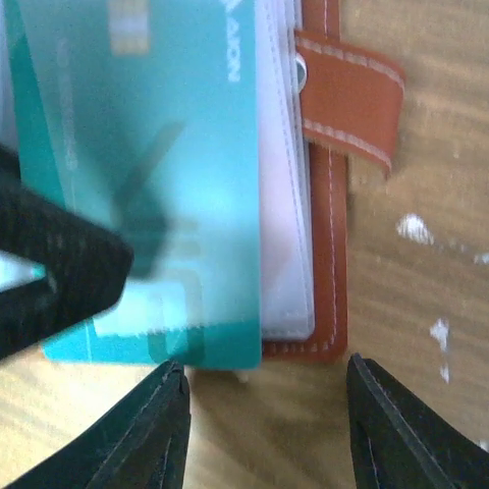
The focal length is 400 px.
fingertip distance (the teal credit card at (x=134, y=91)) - 3 inches
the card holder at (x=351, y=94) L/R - right
